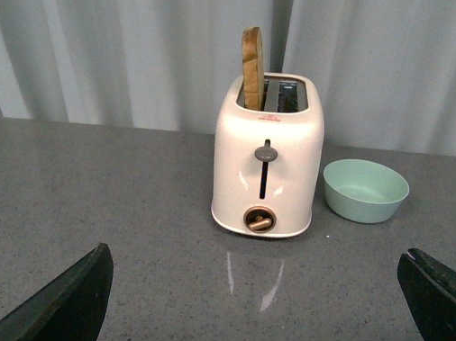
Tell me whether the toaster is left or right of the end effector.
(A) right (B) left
(A) right
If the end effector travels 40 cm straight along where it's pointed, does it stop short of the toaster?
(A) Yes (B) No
(B) No
